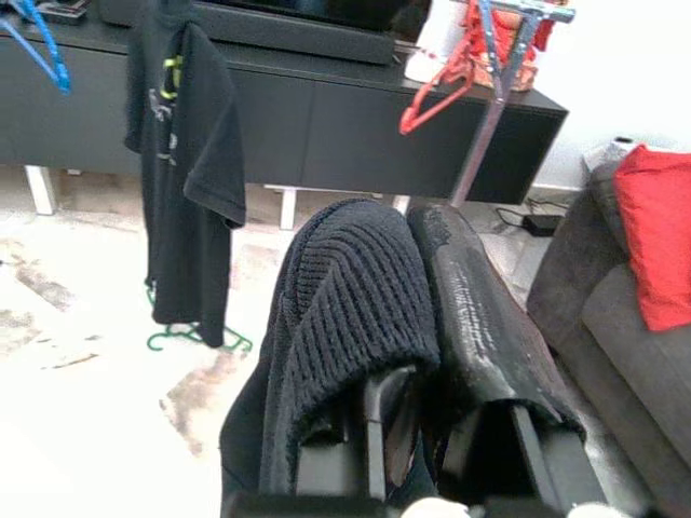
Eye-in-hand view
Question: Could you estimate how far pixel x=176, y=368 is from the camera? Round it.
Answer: 39 inches

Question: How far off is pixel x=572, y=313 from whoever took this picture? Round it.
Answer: 42 inches

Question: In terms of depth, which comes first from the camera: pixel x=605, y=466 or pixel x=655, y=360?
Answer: pixel x=655, y=360

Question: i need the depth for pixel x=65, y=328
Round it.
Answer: 40 inches

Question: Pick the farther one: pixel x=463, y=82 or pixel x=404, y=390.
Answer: pixel x=463, y=82

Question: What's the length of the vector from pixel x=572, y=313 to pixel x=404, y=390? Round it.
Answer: 45 inches

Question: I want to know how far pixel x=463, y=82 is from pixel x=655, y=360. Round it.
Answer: 35 inches

